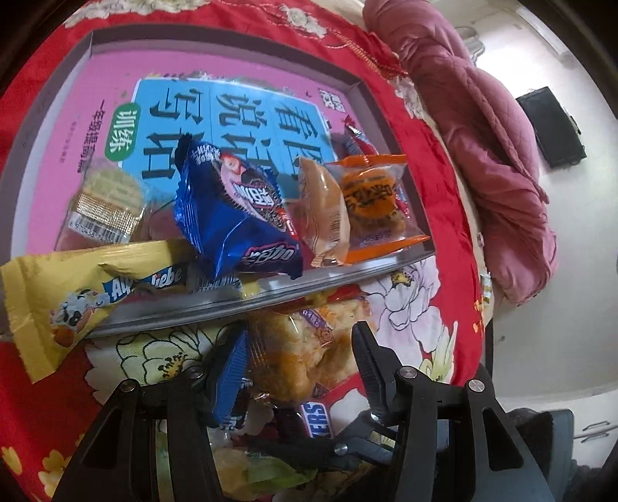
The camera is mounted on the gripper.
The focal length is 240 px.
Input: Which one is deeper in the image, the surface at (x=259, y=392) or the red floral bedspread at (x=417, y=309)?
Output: The red floral bedspread at (x=417, y=309) is further away.
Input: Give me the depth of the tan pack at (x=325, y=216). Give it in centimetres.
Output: About 13.9 cm.
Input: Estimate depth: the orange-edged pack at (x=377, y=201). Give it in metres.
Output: It's 0.152 m away.
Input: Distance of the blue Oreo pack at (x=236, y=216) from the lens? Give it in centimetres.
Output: Maybe 7.8 cm.
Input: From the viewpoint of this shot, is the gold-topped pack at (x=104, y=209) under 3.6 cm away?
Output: No
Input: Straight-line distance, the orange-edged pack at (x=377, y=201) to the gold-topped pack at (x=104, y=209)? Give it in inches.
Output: It comes to 6.1 in.
